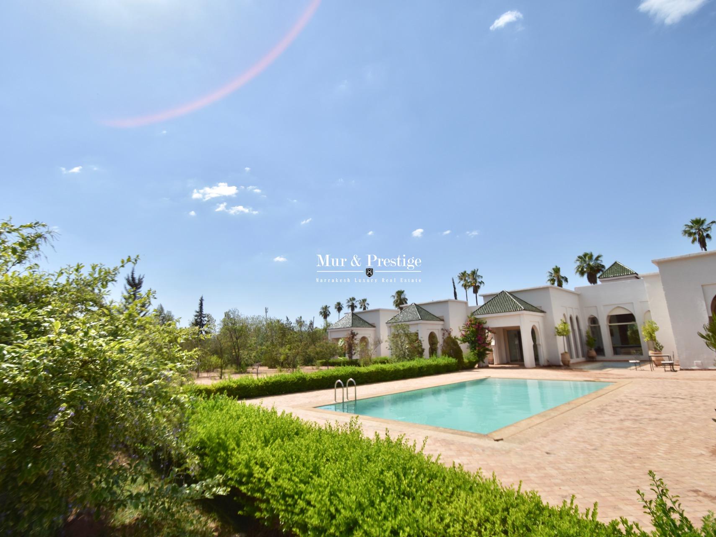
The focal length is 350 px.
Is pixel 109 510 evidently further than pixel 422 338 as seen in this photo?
No

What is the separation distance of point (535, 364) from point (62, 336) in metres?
27.1

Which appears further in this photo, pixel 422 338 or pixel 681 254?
pixel 422 338

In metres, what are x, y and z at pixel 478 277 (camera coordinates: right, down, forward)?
(17.67, 1.37, 50.63)

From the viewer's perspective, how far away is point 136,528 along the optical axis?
397cm

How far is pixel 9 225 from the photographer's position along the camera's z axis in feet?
11.5

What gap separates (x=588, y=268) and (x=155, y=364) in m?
44.3

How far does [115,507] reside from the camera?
11.1ft

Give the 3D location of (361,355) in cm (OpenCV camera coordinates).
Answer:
(36, 744, 3011)

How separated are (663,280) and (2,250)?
24624 mm

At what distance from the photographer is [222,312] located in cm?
3368

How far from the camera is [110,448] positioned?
3.13 metres

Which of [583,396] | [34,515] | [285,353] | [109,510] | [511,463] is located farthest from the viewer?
[285,353]

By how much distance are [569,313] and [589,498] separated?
26.2m

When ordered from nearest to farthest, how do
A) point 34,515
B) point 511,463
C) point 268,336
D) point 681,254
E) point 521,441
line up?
point 34,515, point 511,463, point 521,441, point 681,254, point 268,336

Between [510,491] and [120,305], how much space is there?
13.4ft

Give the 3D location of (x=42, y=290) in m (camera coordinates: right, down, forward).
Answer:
(-2.99, 0.21, 3.45)

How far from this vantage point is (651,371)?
59.6 ft

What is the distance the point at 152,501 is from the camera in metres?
3.39

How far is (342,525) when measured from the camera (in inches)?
106

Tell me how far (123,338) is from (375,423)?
23.9 ft

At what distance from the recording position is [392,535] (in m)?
2.44
